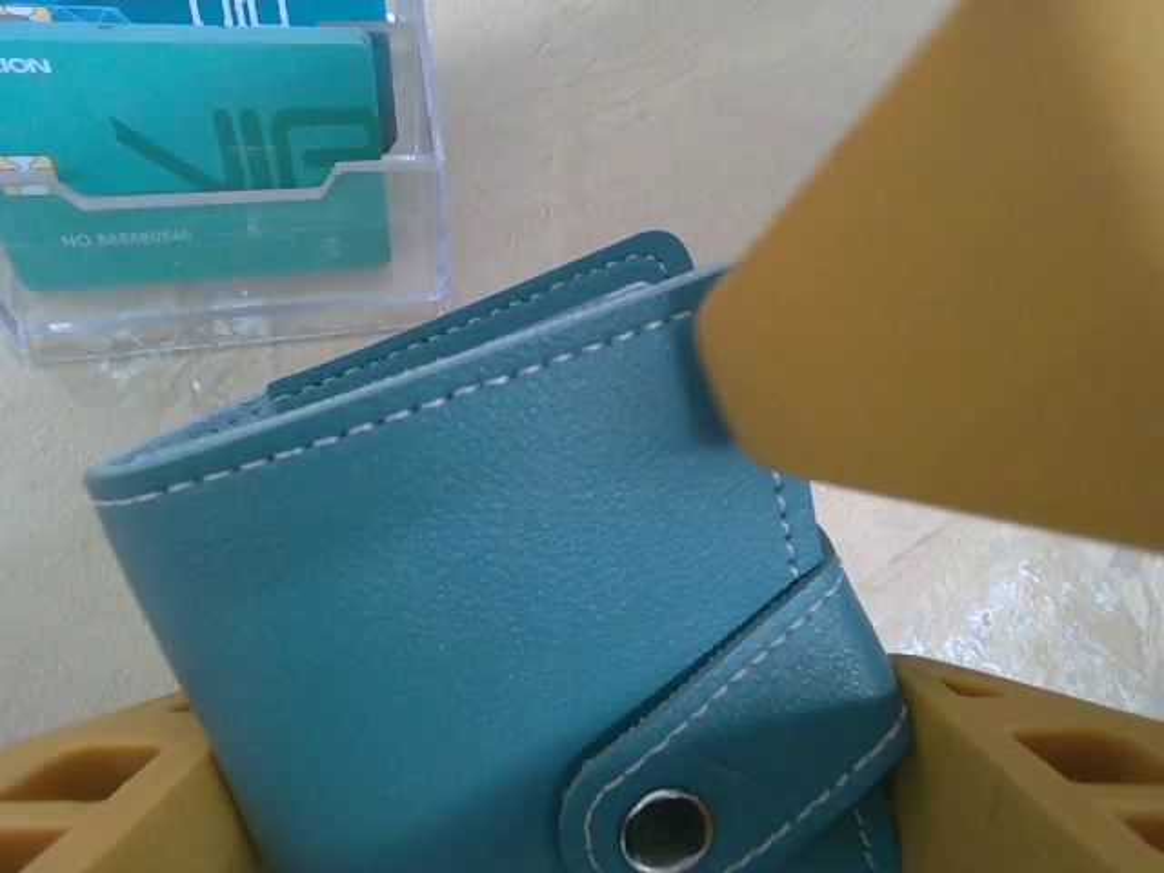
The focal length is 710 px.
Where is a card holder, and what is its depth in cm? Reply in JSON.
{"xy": [457, 602], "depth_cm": 6.3}
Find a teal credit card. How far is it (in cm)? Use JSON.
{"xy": [202, 153], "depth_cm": 15.9}
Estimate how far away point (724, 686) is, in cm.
6.9
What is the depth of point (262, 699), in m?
0.061
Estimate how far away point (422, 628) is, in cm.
6.3
